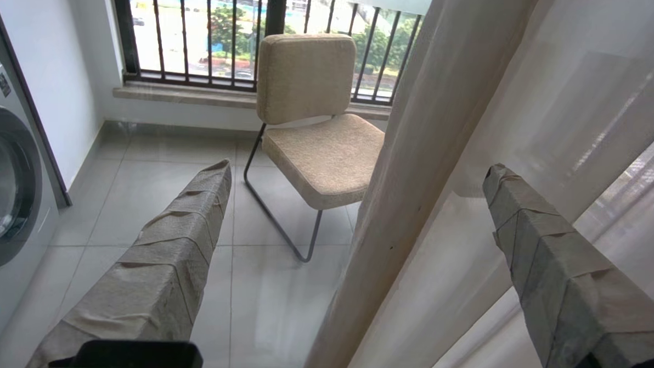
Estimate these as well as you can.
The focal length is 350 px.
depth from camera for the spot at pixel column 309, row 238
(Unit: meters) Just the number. 1.640
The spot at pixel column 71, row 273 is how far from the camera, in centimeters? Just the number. 129.8
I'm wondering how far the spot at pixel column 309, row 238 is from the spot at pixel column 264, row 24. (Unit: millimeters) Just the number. 1130
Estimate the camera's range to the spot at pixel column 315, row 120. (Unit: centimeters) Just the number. 177.4
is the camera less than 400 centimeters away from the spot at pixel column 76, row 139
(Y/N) Y
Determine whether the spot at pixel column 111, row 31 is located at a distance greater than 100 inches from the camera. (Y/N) N
